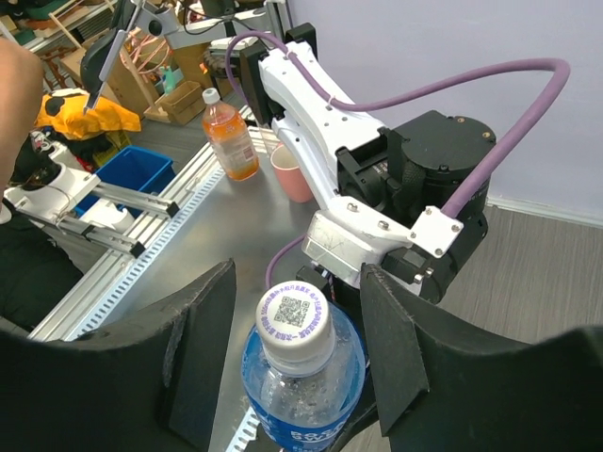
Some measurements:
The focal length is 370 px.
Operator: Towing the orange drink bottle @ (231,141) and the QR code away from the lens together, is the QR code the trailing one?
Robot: yes
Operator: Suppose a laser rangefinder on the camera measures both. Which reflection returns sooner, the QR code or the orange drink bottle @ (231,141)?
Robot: the QR code
